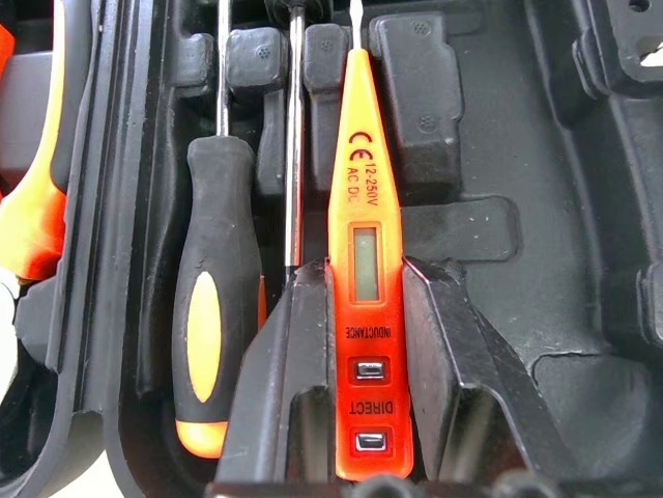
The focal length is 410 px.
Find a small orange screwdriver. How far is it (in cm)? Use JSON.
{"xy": [363, 260], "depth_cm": 9.4}
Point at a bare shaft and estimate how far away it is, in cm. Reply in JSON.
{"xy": [295, 136], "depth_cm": 11.5}
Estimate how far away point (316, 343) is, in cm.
6.6
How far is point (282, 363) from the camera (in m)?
0.063
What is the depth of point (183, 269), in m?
0.105
